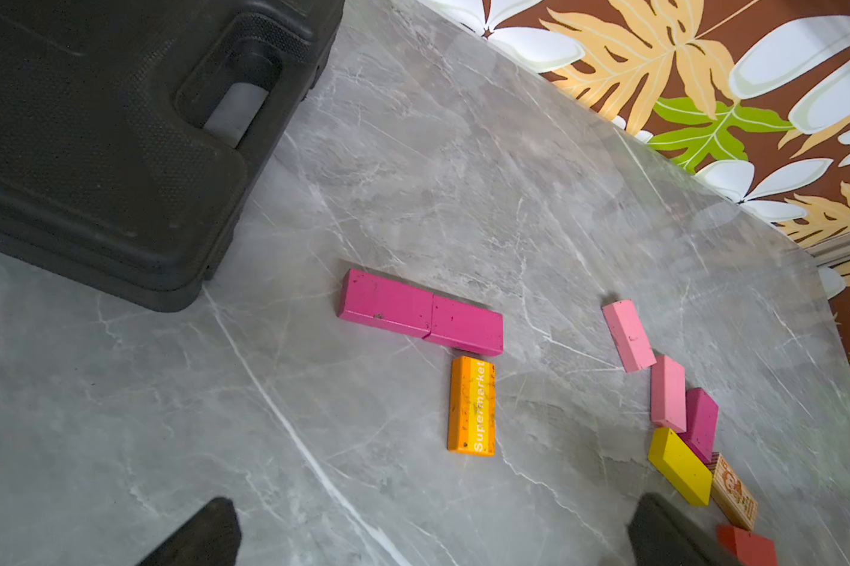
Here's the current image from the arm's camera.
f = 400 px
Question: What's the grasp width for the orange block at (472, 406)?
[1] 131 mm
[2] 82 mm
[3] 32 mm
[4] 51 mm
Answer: 3

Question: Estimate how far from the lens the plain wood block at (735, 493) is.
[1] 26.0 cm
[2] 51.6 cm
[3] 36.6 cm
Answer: 3

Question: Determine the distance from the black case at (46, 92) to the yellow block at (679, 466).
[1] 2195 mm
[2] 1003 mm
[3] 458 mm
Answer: 3

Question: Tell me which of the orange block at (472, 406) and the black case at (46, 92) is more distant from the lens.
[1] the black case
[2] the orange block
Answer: 2

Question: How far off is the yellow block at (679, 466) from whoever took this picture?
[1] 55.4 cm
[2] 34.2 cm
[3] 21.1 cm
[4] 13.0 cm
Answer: 2

